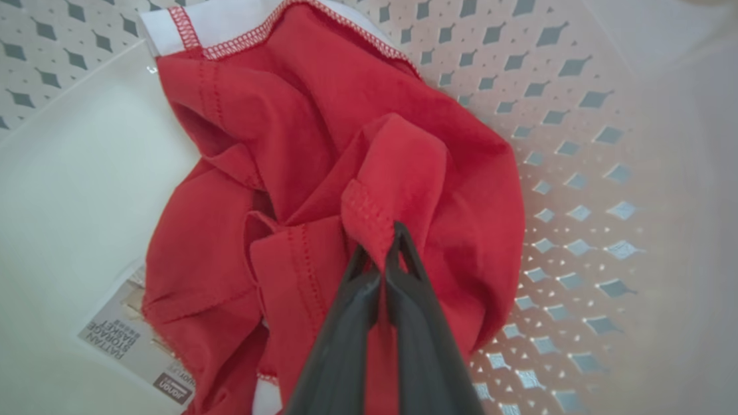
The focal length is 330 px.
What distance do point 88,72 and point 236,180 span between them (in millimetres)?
76

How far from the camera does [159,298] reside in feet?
0.520

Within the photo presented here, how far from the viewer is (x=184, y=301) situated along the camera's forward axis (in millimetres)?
156

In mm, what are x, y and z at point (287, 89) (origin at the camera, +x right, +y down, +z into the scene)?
(-39, -58, 162)

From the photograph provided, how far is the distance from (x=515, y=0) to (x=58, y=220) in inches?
8.49

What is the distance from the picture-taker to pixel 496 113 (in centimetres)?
13.9

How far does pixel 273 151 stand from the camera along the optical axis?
0.155 metres

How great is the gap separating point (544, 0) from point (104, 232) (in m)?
0.212

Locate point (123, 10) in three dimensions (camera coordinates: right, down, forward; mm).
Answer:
(-101, -82, 135)

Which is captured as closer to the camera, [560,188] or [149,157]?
[560,188]

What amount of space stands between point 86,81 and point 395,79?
5.41 inches

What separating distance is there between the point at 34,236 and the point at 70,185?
0.093 feet

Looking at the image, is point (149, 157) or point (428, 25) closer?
point (428, 25)

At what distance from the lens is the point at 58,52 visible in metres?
0.128

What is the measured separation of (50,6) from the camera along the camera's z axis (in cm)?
11.5

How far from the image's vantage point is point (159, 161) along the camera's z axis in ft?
0.547

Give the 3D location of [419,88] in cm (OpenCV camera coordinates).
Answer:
(2.3, -5.5, 15.0)

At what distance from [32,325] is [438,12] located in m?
0.232

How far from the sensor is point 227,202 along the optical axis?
16.1 centimetres

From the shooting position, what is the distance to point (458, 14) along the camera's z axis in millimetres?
126

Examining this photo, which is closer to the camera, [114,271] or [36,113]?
[36,113]
